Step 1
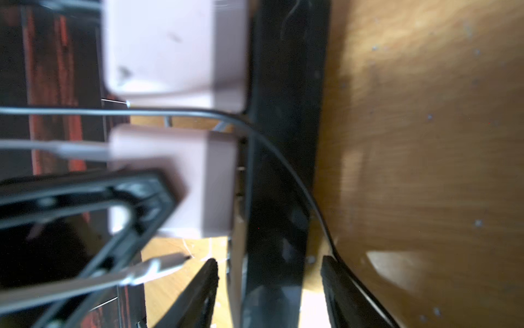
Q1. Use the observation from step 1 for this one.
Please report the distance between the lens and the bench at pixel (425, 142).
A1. That's 74 mm.

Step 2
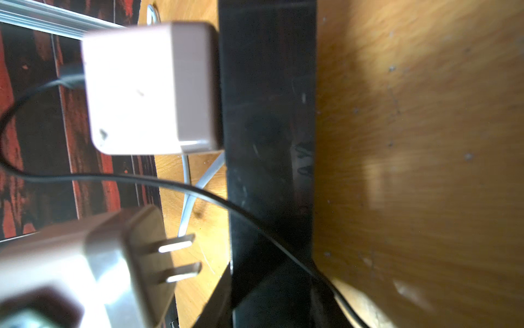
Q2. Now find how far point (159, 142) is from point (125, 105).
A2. About 17 mm, straight-line.

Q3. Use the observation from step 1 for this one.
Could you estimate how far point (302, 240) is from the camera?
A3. About 96 mm from the camera.

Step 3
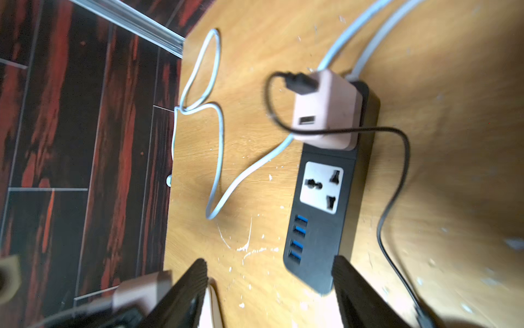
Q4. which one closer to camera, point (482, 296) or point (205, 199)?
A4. That's point (482, 296).

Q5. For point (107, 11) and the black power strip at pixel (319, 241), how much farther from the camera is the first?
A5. Close to 305 mm.

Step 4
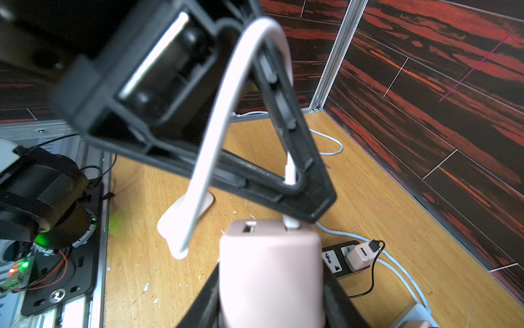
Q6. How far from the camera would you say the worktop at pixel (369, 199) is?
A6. Its depth is about 490 mm.

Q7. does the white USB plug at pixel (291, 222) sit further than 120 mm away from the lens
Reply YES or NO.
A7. NO

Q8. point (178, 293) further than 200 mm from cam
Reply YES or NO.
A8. YES

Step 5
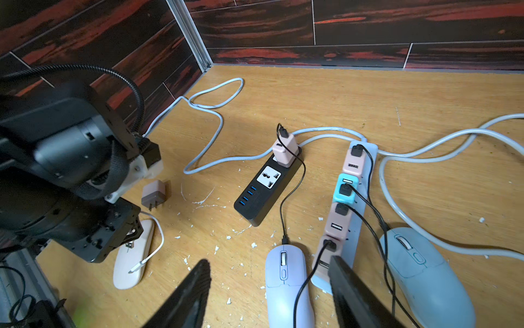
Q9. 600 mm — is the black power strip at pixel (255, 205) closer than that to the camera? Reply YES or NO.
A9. YES

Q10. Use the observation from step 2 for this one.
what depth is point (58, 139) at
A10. Approximately 406 mm.

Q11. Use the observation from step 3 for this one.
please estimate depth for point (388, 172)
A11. The depth is 146 mm.

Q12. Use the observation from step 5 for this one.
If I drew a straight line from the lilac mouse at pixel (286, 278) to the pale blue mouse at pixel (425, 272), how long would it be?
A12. ~157 mm

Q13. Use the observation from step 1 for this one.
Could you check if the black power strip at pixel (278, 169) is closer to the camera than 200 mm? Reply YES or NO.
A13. YES

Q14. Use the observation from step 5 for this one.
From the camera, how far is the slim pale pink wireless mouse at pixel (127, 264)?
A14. The depth is 321 mm.

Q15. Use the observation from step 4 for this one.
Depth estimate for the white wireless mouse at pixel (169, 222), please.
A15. That's 334 mm.

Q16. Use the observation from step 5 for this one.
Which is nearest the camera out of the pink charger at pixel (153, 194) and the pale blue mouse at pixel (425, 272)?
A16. The closer one is the pale blue mouse.

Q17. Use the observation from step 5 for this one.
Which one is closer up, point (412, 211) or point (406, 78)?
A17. point (412, 211)

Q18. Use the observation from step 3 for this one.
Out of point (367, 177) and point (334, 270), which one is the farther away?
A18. Point (367, 177), I'd say.

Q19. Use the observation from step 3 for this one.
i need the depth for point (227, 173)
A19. 302 mm.

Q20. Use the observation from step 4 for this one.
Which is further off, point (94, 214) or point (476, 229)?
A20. Point (476, 229), I'd say.

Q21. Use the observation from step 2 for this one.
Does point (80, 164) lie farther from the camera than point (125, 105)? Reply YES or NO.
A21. YES

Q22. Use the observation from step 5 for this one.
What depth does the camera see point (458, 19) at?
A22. 355 mm, roughly.

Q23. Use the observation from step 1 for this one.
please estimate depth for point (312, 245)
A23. Around 111 mm.

